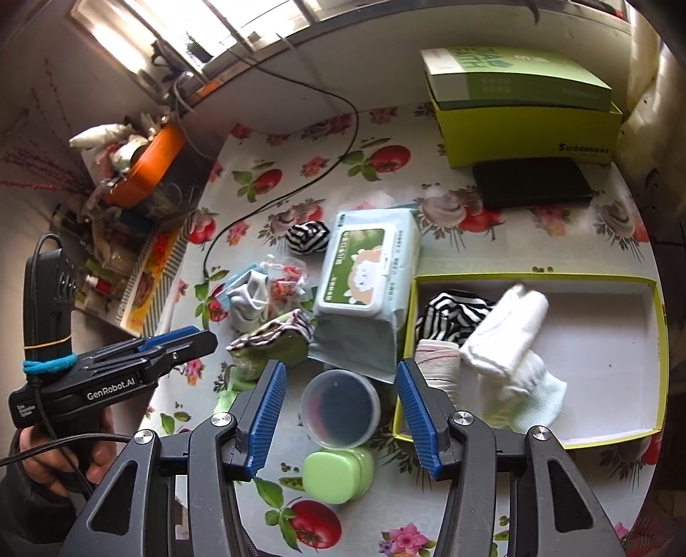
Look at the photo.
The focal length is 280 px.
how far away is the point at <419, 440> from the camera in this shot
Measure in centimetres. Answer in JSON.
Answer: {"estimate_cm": 7.7}
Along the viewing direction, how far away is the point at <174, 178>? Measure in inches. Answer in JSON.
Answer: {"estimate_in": 22.5}
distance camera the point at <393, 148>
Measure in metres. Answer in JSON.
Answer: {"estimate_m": 0.405}
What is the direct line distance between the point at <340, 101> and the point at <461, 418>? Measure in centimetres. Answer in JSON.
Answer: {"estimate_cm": 55.0}
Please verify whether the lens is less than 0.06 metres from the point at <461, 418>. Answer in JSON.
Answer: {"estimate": false}
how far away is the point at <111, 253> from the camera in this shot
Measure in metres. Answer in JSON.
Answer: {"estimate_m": 0.579}
